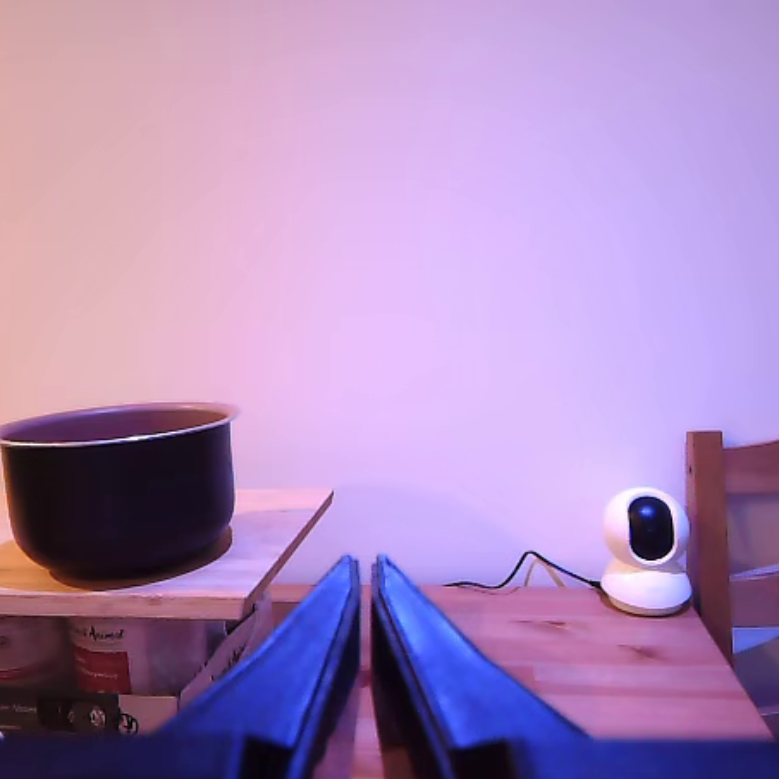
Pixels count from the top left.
In the robot's view, is the pot seen at (121, 490) narrower than 69 millimeters? True or false?
=> False
State which way the pot seen at (121, 490) must move sideways for it to be horizontally centred in the photo.
=> Right
